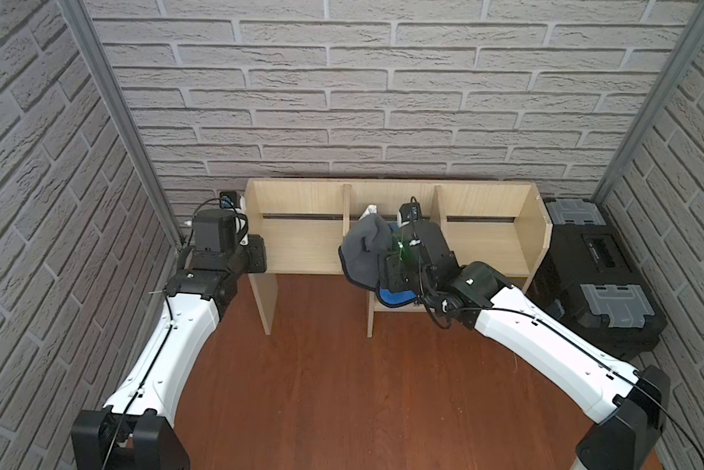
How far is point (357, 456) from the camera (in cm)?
84.6
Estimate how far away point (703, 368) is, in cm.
80.4
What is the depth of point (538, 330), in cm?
50.2
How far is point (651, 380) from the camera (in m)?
0.46
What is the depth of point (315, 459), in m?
0.84
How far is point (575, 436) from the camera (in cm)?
87.4
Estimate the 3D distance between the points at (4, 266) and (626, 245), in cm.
127.7
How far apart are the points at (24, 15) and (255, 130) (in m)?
0.45
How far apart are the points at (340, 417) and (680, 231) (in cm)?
81.4
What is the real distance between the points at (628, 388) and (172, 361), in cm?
51.1
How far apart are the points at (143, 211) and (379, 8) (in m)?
0.75
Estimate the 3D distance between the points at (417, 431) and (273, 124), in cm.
77.2
